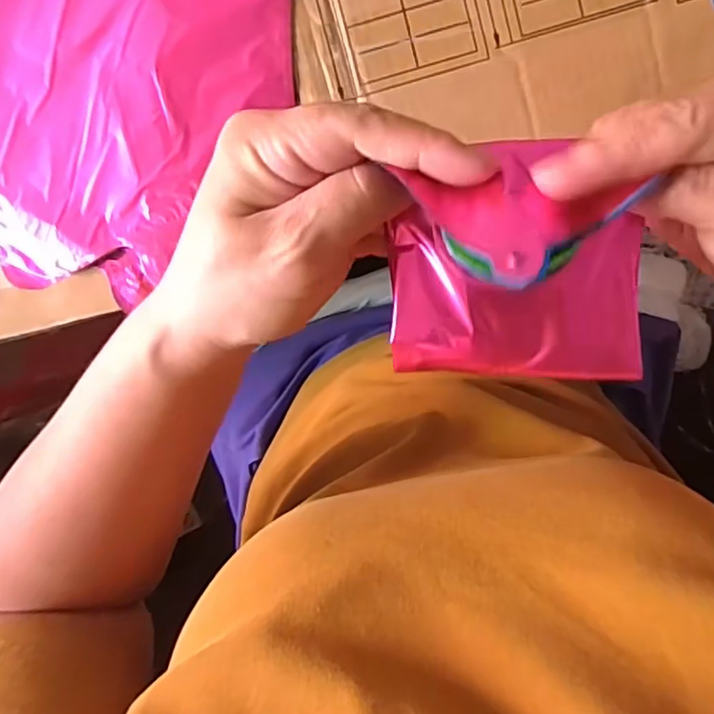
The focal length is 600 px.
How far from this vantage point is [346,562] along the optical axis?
0.720 ft

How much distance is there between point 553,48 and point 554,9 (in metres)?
0.020

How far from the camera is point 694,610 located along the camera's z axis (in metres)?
0.186

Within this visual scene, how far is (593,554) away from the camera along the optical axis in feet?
0.679

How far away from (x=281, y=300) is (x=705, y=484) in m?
0.853

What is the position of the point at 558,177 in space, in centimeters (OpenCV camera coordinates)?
(6.0, -5.4, 17.1)

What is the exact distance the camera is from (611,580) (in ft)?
0.654

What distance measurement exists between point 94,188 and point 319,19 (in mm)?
156

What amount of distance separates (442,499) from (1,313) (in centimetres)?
28.5

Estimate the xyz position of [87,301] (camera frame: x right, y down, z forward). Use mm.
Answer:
(-155, -34, 355)

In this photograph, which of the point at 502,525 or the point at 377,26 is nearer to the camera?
the point at 502,525

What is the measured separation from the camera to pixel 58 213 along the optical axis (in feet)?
1.125

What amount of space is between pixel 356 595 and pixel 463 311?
10.5 cm

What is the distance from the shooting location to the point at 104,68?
1.076 ft

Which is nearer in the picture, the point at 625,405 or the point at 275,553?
the point at 275,553

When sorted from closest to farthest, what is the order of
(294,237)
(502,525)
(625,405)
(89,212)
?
(294,237) → (502,525) → (89,212) → (625,405)

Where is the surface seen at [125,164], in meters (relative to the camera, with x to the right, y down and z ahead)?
(-0.127, -0.107, 0.333)

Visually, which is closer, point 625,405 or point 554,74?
point 554,74

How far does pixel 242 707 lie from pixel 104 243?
0.250m

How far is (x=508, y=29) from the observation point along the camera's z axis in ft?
0.987

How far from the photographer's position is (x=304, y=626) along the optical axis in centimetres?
20.4

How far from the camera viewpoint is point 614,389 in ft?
1.662

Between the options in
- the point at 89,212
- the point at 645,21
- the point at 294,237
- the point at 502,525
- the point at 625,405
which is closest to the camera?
the point at 294,237
